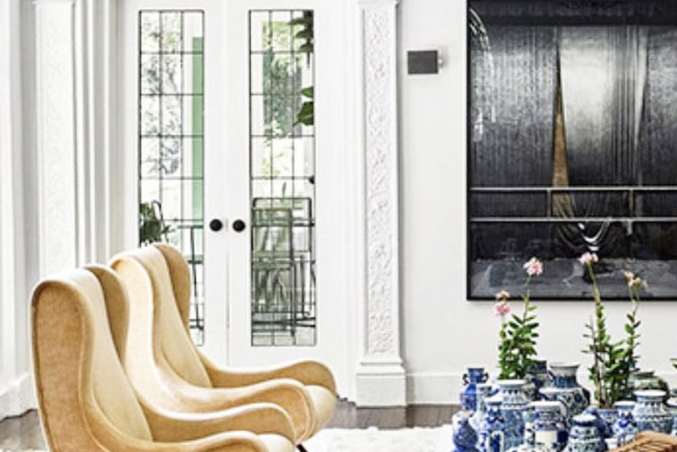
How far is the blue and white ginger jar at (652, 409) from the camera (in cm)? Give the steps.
Opposite edges: (652, 390), (652, 432)
Actual size: about 15.0 cm
Apparent size = 432 - 390 = 42 px
Focal length: about 1660 px
Distance = focal length * actual size / apparent size = 1660 * 15.0 / 42 = 592.9 cm
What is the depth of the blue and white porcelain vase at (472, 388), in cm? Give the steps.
Opposite edges: (479, 367), (470, 414)
Actual size: about 18.4 cm
Apparent size = sqrt((479 - 470)^2 + (414 - 367)^2) = 48 px
Distance = focal length * actual size / apparent size = 1660 * 18.4 / 48 = 636.3 cm
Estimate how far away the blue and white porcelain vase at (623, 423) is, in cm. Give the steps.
Opposite edges: (623, 401), (623, 445)
Actual size: about 15.7 cm
Apparent size = 445 - 401 = 44 px
Distance = focal length * actual size / apparent size = 1660 * 15.7 / 44 = 592.3 cm
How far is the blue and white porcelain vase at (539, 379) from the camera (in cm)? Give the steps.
Opposite edges: (538, 359), (538, 399)
Actual size: about 15.4 cm
Apparent size = 399 - 359 = 40 px
Distance = focal length * actual size / apparent size = 1660 * 15.4 / 40 = 639.1 cm
